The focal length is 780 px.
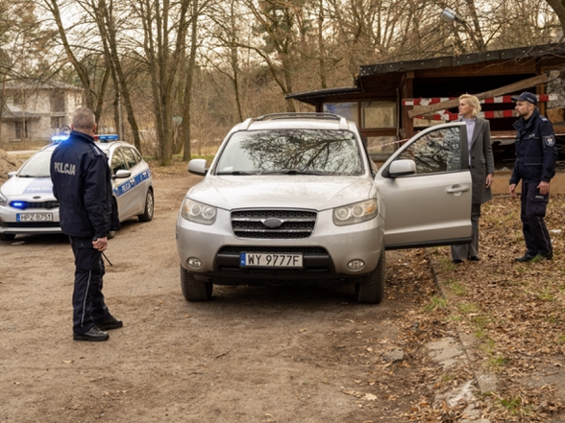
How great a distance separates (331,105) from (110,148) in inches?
426

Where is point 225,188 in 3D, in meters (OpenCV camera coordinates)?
(-0.53, -0.22, 7.28)

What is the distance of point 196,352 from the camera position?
591 centimetres

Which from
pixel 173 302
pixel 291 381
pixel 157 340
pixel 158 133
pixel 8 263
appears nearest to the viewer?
pixel 291 381

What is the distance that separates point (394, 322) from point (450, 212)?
1.73 m

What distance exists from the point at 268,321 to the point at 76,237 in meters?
1.82

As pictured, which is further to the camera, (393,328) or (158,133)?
(158,133)

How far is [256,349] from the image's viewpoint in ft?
19.6

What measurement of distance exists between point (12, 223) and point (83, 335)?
20.0ft

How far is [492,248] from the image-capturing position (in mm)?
9795

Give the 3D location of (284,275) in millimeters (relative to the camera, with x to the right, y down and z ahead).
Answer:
(21, 565, 6825)

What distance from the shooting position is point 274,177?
24.7 ft

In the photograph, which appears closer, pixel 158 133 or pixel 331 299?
pixel 331 299

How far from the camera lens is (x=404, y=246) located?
26.0 feet

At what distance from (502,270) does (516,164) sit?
1.19m

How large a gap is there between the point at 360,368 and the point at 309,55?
26644 millimetres

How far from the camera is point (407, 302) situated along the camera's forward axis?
7559mm

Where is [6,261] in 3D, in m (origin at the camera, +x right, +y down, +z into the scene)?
(-3.72, 0.67, 10.52)

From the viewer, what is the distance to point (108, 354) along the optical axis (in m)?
5.91

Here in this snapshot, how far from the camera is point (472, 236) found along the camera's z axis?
867 cm

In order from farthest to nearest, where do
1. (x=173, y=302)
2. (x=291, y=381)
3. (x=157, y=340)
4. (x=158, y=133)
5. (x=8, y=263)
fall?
(x=158, y=133) → (x=8, y=263) → (x=173, y=302) → (x=157, y=340) → (x=291, y=381)

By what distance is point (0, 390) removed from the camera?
5.04 meters

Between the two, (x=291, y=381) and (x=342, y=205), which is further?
(x=342, y=205)
